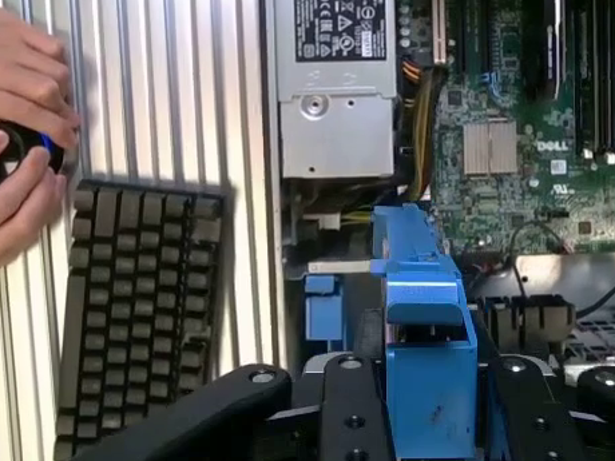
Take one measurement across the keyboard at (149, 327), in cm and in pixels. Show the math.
Actual span: about 10.9 cm
Endpoints: (80, 322), (211, 332)
Span in pixels = sqrt((211 - 80)^2 + (332 - 322)^2) = 131 px
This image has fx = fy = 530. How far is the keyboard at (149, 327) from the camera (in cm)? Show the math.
Distance from the camera = focal length * actual span / span in pixels = 530 * 10.9 / 131 = 44.1 cm
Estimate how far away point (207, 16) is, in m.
0.459
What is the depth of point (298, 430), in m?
0.098
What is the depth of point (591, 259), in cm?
46.8
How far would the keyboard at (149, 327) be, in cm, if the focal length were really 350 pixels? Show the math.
Distance from the camera = focal length * actual span / span in pixels = 350 * 10.9 / 131 = 29.1 cm
